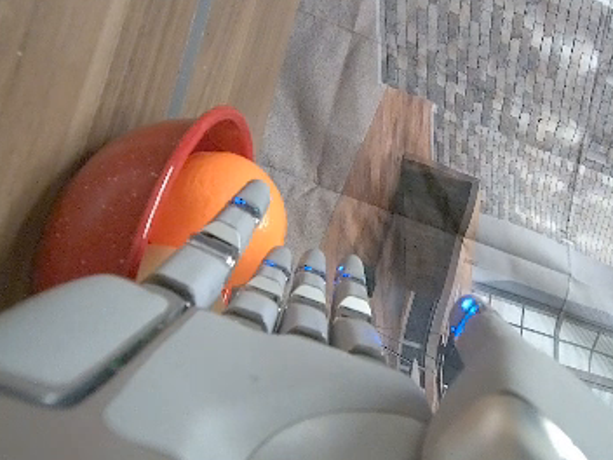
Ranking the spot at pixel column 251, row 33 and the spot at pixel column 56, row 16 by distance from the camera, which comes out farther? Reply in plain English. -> Between the spot at pixel column 251, row 33 and the spot at pixel column 56, row 16, the greater distance from the camera belongs to the spot at pixel column 251, row 33.
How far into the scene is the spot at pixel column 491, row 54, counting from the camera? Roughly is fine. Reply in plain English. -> From the viewpoint of this photo, the spot at pixel column 491, row 54 is 581 mm away.
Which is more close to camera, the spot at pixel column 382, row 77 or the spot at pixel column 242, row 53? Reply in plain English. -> Between the spot at pixel column 382, row 77 and the spot at pixel column 242, row 53, the lens is nearest to the spot at pixel column 242, row 53.
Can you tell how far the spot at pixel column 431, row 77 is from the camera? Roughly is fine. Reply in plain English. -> Seen from the camera, the spot at pixel column 431, row 77 lies at a depth of 571 mm.
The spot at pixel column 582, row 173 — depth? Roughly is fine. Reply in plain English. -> From the viewpoint of this photo, the spot at pixel column 582, row 173 is 557 mm away.
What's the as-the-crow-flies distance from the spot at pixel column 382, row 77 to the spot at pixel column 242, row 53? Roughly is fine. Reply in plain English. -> The spot at pixel column 382, row 77 and the spot at pixel column 242, row 53 sit about 263 mm from each other.
